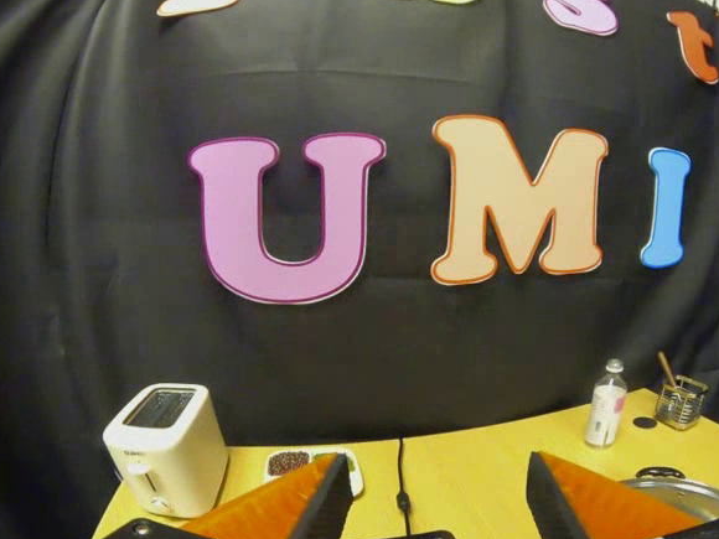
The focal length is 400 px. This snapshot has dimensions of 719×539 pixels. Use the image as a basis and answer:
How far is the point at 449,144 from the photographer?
583mm

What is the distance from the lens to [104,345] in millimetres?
609

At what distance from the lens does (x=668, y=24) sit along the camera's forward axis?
573mm

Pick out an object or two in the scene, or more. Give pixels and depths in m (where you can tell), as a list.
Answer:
- toaster (167, 449): 0.413 m
- pot (691, 498)
- table (474, 473): 0.544 m
- bottle (606, 405): 0.535 m

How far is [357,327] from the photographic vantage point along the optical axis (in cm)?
64.6

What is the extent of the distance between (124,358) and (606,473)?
0.86 metres

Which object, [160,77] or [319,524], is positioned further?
[160,77]

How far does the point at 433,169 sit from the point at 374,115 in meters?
0.14

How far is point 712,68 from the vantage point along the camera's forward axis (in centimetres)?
59.3

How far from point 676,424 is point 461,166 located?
0.70m

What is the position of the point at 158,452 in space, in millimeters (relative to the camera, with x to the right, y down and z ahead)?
(-268, 252, 404)

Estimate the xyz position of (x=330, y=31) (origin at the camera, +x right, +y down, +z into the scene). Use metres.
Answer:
(-0.072, -0.450, 0.555)

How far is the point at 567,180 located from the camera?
0.61 m

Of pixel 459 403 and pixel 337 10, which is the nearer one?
pixel 337 10

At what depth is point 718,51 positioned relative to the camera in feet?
1.92

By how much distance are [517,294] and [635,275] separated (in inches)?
11.66

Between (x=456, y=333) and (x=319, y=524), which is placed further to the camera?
(x=456, y=333)

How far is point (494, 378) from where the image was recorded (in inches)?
27.52
